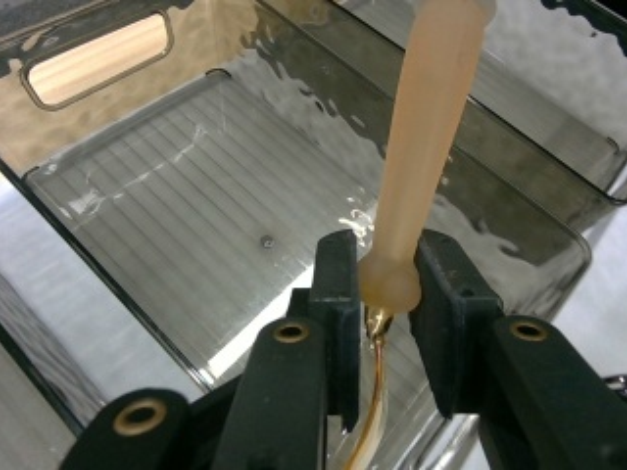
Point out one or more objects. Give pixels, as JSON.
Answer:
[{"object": "pale wooden utensil", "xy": [424, 138]}]

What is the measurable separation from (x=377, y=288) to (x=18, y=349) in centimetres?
12.4

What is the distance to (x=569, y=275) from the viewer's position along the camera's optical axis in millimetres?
180

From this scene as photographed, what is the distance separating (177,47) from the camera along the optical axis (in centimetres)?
28.0

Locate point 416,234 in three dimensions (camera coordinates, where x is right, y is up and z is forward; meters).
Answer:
(0.022, 0.000, 0.089)

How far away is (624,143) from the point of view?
0.310 metres

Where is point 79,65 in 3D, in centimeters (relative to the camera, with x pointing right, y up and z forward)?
(-12.7, 9.2, 24.1)

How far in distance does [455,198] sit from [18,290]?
0.750 ft

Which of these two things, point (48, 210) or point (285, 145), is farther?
point (285, 145)

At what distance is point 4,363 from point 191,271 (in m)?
0.091

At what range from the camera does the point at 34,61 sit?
225 mm

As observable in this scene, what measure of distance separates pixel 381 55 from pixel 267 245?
0.414 ft

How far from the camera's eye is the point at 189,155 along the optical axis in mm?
274

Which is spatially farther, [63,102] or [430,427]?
[63,102]

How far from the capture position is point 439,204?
23.3cm

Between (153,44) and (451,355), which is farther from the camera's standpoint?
(153,44)

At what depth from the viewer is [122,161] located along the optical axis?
26.7 cm

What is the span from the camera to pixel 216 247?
24.5 centimetres
